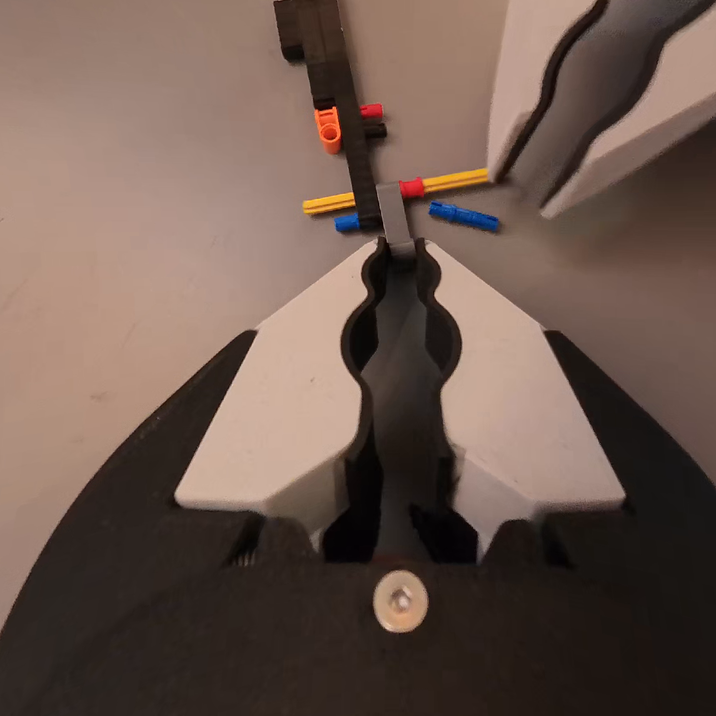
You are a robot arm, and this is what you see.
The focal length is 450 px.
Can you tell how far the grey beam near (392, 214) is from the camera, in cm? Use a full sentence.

Relative to the camera, the grey beam near (392, 214) sits at a depth of 14.4 centimeters.

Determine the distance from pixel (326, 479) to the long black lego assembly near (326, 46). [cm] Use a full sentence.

Between pixel (326, 479) and the long black lego assembly near (326, 46), the distance is 15.4 centimeters.

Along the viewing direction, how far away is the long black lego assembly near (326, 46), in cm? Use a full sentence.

The long black lego assembly near (326, 46) appears at a camera distance of 15.1 centimeters.

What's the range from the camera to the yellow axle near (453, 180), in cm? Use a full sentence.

Relative to the camera, the yellow axle near (453, 180) sits at a depth of 14.5 centimeters.

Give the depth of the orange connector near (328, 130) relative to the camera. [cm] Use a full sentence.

The orange connector near (328, 130) is at a depth of 14.9 centimeters.

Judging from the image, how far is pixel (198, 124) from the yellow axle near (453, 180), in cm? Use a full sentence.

Measured in 3D, the distance from pixel (198, 124) to the yellow axle near (453, 180) is 9.5 centimeters.

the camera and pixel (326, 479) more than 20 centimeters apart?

No

